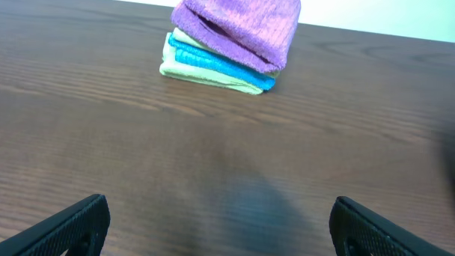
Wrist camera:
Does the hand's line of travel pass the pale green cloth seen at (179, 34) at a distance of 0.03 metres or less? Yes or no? No
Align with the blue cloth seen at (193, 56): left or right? Left
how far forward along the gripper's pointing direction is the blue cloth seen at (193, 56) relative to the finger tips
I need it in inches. 10.7 inches
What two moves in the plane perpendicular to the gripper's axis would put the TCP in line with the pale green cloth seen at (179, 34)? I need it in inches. Left by 1.9 inches / up by 1.3 inches
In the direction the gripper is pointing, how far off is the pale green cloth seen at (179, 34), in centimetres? 26.8 centimetres
